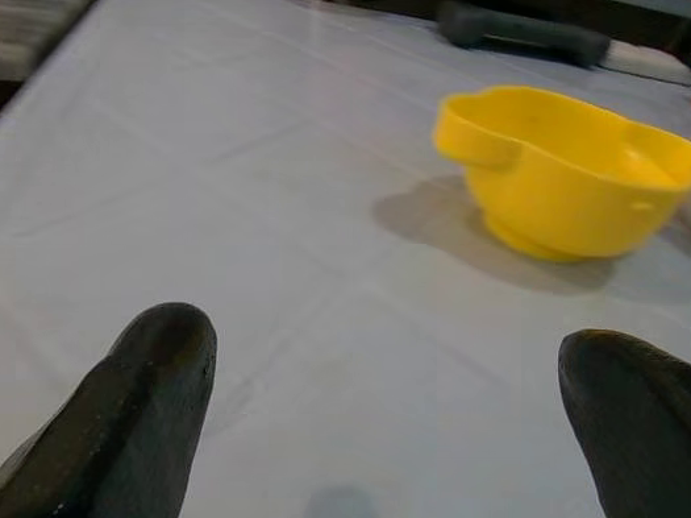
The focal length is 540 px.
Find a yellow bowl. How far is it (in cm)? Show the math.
Location: (573, 182)
Edge pixels: (434, 137), (670, 216)
Size in the image = √((670 − 434)² + (216 − 137)²) = 249 px
Actual size ≈ 10.8 cm
Distance from the camera = focal length × actual size / size in the image = 540 × 10.8 / 249 = 23.4 cm
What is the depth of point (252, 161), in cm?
27.8
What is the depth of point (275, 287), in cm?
20.4
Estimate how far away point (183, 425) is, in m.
0.082
